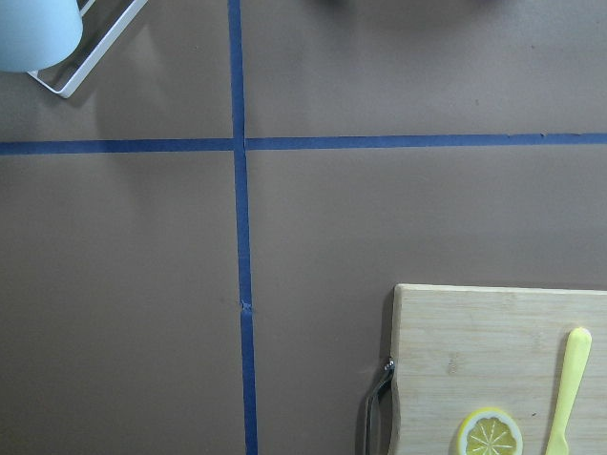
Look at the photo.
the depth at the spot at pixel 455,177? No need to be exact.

39 cm

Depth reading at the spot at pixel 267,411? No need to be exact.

37 cm

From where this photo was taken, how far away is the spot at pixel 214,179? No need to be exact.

36 cm

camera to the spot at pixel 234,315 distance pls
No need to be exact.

37 cm

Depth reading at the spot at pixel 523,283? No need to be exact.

39 cm

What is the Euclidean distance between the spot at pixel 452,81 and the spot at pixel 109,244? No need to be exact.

32 cm

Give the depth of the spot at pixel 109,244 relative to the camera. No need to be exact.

36 cm

